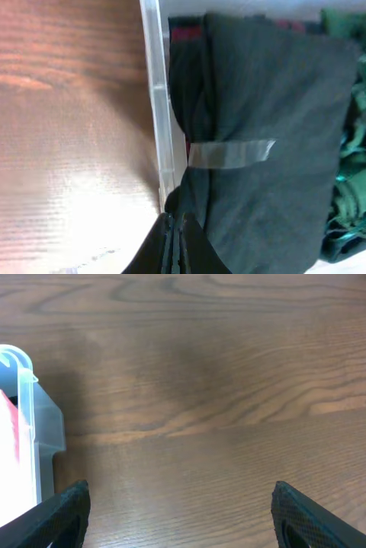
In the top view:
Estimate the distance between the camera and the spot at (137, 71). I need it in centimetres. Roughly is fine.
Approximately 27 centimetres
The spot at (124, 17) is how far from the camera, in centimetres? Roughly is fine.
Approximately 26 centimetres
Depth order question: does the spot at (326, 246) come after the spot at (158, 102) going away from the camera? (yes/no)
Yes
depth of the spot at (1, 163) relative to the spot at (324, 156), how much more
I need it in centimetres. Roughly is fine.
Approximately 7 centimetres
